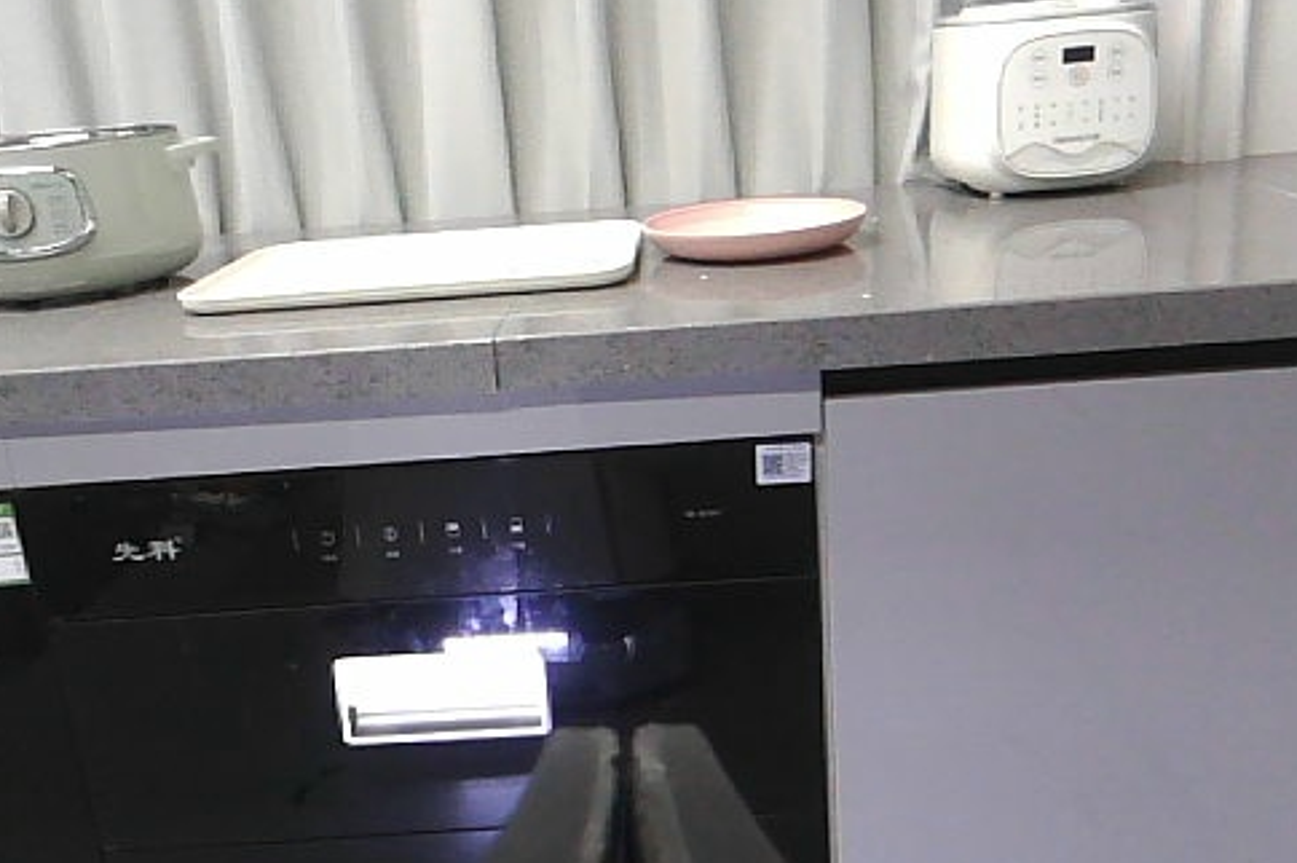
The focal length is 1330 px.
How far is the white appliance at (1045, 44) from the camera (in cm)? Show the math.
True size ≈ 20.7 cm
Opposite edges: (933, 44), (1153, 44)
Size in pixels = 1153 − 933 = 220 px
Distance = focal length × true size / size in pixels = 1330 × 20.7 / 220 = 125.1 cm
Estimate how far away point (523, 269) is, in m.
1.15
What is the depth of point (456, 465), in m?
0.97
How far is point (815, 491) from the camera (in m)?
0.97
